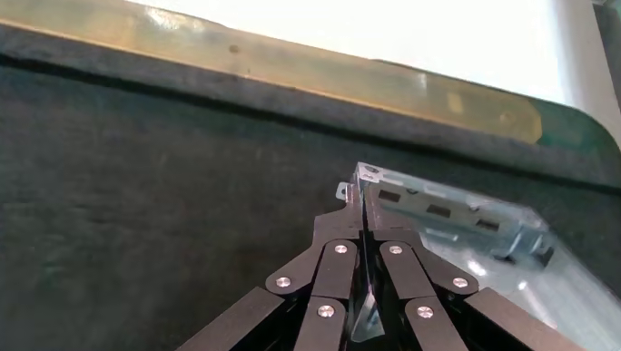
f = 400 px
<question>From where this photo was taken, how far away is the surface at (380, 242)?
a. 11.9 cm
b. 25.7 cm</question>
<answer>a</answer>
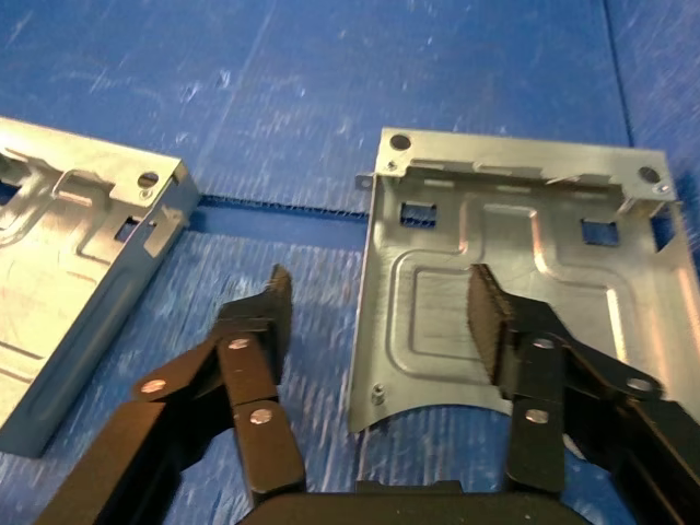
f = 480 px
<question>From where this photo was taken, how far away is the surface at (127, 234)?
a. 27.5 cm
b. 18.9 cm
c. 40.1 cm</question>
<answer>b</answer>
